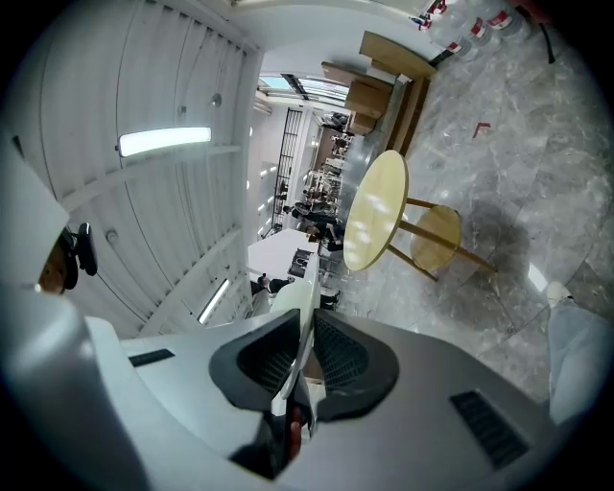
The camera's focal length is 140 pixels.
(1) i need the depth for pixel [423, 164]
Solution: ~1.15 metres
(2) Depth estimate for pixel [251, 152], please.
Solution: ~5.38 metres
(3) Estimate depth: the table located at [374, 210].
Solution: ~0.56 metres
(4) From the camera, how far is pixel [225, 231]?
Solution: ~3.04 metres
(5) How far is pixel [381, 183] from where the picture was taken?
Solution: ~0.55 metres
(6) What's the depth to pixel [321, 278]?
Solution: ~3.95 metres
(7) Estimate how far pixel [195, 254] lies from the table located at [374, 210] in the physical scene.
Solution: ~2.83 metres
